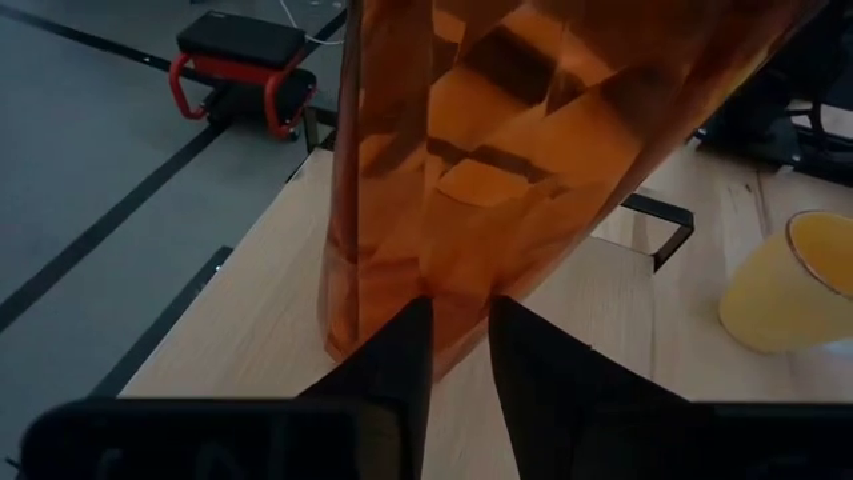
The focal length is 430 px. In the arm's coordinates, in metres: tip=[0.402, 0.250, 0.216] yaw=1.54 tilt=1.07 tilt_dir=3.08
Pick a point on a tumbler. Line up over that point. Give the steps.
Tumbler: pixel (535, 147)
Where the gripper would land: (466, 329)
Gap right in the picture: about 0.009 m
Gap up in the picture: about 0.013 m
Picture right, in the arm's axes = (cos(yaw), sin(yaw)) = (cos(1.54), sin(1.54)) = (0.031, 1.000)
Picture up, in the arm's axes = (-sin(yaw), cos(yaw)) = (-1.000, 0.031)
Move = gap right * picture right + gap up * picture up = 0.009 * (0.031, 1.000) + 0.013 * (-1.000, 0.031) = (-0.013, 0.009) m
Target = tip + move = (0.402, 0.250) + (-0.013, 0.009) = (0.389, 0.259) m
Length of the move = sqrt((-0.013)^2 + 0.009^2) = 0.016 m
Lined up already (within 0.02 m)? 0.016 < 0.02, so yes
